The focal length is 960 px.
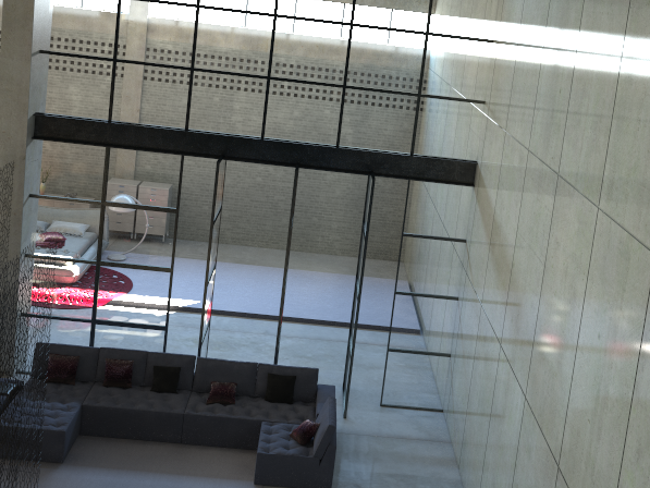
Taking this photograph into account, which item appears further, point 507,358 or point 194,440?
point 194,440

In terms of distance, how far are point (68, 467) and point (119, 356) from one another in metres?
1.80

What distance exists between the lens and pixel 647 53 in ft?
22.5

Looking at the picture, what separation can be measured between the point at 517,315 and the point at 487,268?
1.97 metres

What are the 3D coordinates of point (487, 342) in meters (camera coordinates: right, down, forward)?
(1.99, 1.20, 11.86)

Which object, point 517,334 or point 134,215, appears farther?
point 134,215

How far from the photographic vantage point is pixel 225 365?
13.5 metres

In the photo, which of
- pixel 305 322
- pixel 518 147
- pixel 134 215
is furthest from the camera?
pixel 305 322

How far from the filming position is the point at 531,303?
9.77 m

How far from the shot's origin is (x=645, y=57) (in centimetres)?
689

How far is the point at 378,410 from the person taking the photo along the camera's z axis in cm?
1457

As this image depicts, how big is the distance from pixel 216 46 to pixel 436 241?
13.9 feet

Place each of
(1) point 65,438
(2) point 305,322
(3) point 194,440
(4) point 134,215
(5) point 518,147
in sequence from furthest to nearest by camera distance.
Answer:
1. (2) point 305,322
2. (4) point 134,215
3. (3) point 194,440
4. (1) point 65,438
5. (5) point 518,147

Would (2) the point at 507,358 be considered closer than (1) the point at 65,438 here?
Yes

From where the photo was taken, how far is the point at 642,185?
6.76m

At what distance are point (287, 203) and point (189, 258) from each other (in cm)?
262

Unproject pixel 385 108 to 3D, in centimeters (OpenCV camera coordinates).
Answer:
(87, -194, 1354)

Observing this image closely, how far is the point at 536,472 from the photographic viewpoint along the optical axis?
9.09 metres

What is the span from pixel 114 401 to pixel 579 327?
708cm

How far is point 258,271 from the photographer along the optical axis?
20196mm

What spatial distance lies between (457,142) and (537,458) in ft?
18.8

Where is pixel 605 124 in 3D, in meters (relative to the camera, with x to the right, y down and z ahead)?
(2.32, -0.98, 7.73)

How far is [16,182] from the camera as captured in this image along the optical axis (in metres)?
13.6
